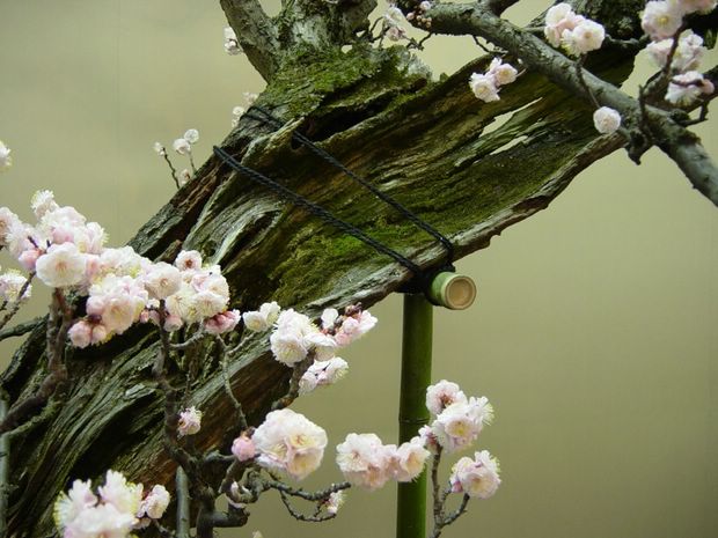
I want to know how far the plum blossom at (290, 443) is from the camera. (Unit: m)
That's 0.31 m.

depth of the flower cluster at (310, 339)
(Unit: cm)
Approximately 35 cm.

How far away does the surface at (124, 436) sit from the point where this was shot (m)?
Around 0.49 m.

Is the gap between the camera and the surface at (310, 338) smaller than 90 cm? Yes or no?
yes

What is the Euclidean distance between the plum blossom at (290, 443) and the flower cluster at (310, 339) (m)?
Roughly 0.05 m in a straight line.

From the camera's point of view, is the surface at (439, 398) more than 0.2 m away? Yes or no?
yes

